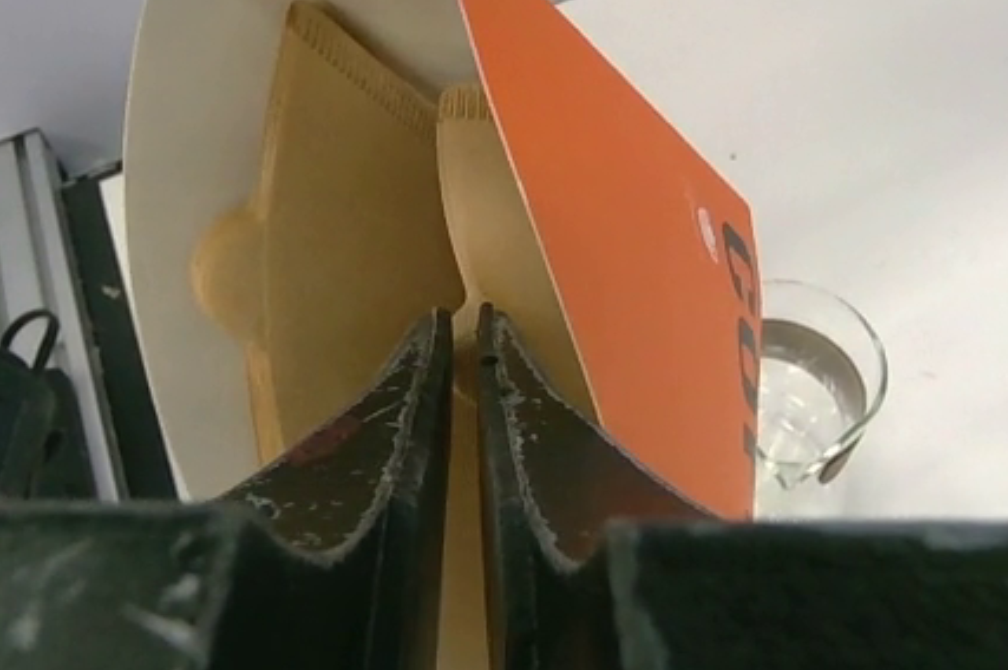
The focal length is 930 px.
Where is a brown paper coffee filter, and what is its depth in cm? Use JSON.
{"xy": [334, 258], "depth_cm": 15.9}
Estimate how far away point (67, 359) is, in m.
0.542
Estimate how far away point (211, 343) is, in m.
0.157
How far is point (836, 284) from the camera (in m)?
0.527
